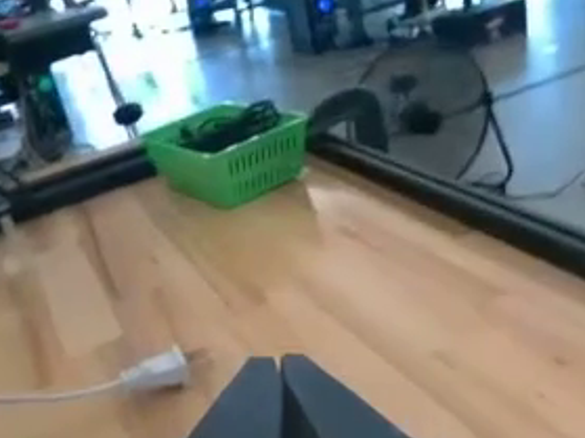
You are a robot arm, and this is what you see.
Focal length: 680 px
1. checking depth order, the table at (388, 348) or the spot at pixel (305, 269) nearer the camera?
Pretty sure it's the table at (388, 348).
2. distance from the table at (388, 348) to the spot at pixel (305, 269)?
It's about 11.8 centimeters.
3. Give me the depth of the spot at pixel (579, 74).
Around 363.4 centimeters.
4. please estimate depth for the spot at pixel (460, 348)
37.8 centimeters or so.
